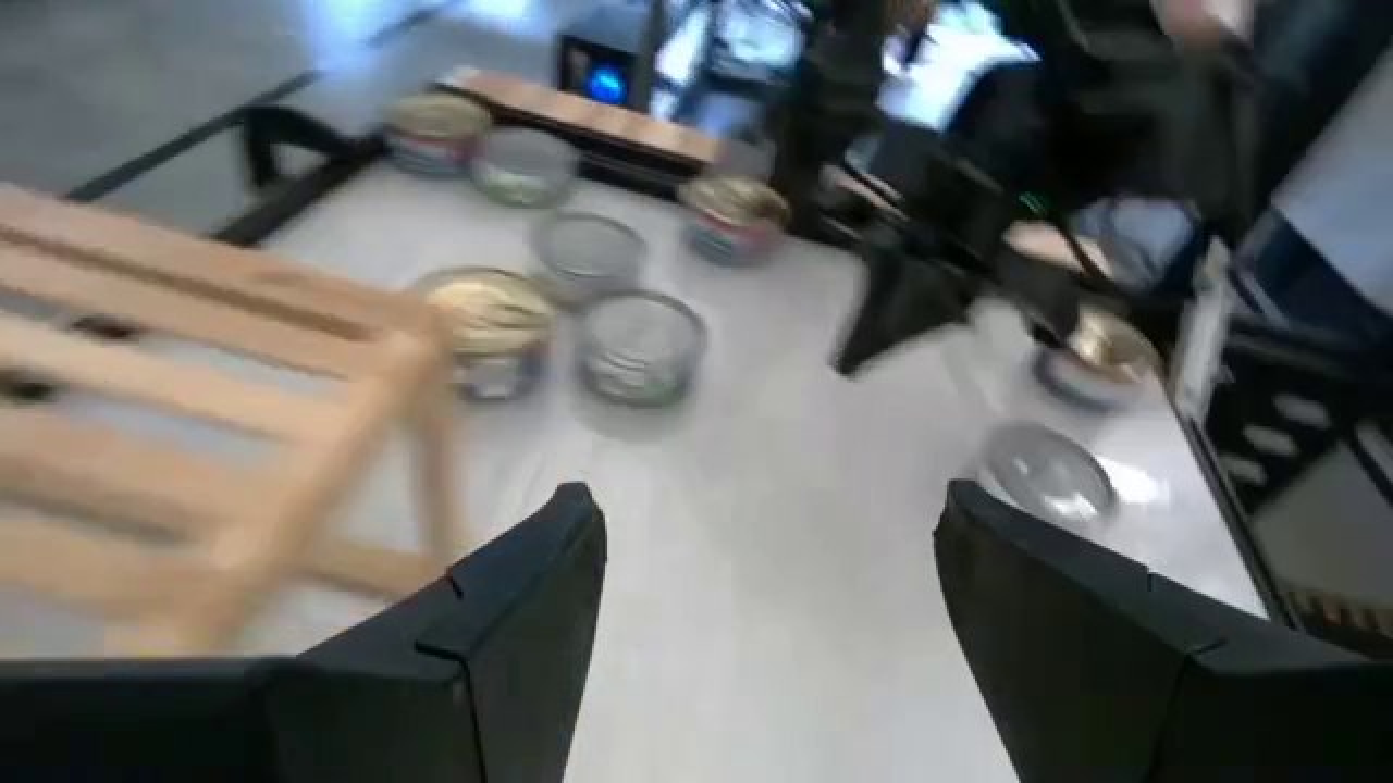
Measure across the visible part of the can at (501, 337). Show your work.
Actual size ≈ 8.6 cm
Opposite edges: (473, 271), (525, 393)
Size in pixels = √((525 − 473)² + (393 − 271)²) = 133 px
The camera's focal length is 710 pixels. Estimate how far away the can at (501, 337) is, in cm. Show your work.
Depth = focal length × actual size ÷ size in pixels = 710 × 8.6 ÷ 133 = 45.9 cm
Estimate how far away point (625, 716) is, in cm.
31.7
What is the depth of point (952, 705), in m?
0.350
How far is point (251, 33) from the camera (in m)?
2.742
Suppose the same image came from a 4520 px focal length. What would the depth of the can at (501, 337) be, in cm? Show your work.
Depth = focal length × actual size ÷ size in pixels = 4520 × 8.6 ÷ 133 = 292.3 cm
